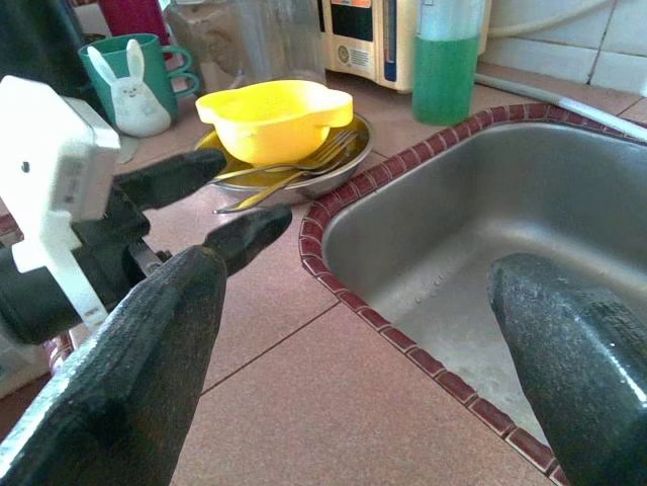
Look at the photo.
How far away does pixel (549, 95) sit from the point where this was shot?
Answer: I'd say 0.408 metres.
Say the depth of pixel (249, 148).
Answer: The camera is 0.323 metres from pixel (249, 148).
How far is pixel (501, 193) from where the picture was taken?
Answer: 0.447 metres, roughly.
Identify whichever of pixel (95, 82) and pixel (65, 404) lies farther from the camera.
Answer: Pixel (95, 82) lies farther out.
Roughly how far is pixel (525, 145) from pixel (65, 404) in the actual scene?
Answer: Looks like 0.448 metres.
depth from camera for pixel (525, 145)
Answer: Maybe 0.413 metres.
What's the camera depth reading for pixel (455, 98)?
Answer: Estimated at 0.385 metres.
